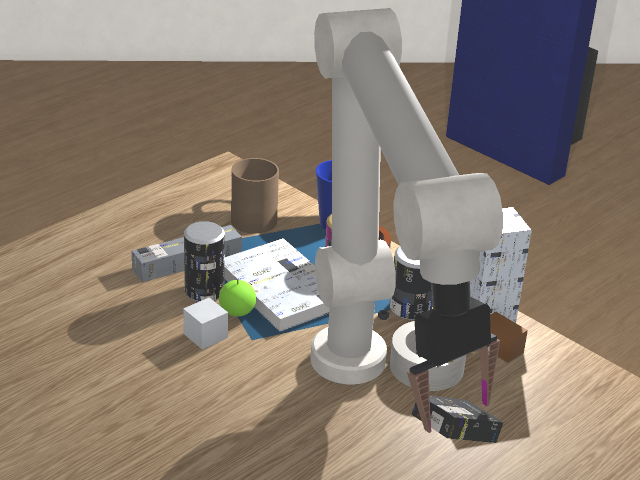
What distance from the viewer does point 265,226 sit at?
86.85 inches

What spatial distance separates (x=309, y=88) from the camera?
4.589 metres

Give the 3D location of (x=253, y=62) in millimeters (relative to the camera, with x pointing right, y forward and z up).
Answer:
(-259, 4759, 692)

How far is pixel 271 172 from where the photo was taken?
2.218 metres

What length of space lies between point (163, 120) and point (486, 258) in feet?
8.476

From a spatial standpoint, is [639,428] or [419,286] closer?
[639,428]

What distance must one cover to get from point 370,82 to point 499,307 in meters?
0.566

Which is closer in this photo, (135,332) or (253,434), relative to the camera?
(253,434)

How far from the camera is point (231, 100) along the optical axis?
4472 millimetres

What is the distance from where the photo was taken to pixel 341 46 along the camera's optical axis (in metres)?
1.623

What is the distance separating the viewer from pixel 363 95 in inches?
61.18

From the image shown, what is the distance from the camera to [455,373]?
185.8 cm

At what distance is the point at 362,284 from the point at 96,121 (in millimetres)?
2689

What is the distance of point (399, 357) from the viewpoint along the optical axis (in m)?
1.856

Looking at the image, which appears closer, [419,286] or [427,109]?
[419,286]

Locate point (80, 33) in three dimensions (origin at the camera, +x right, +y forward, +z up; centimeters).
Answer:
(-91.0, 463.6, 78.4)

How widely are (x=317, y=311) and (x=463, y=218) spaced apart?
688 mm
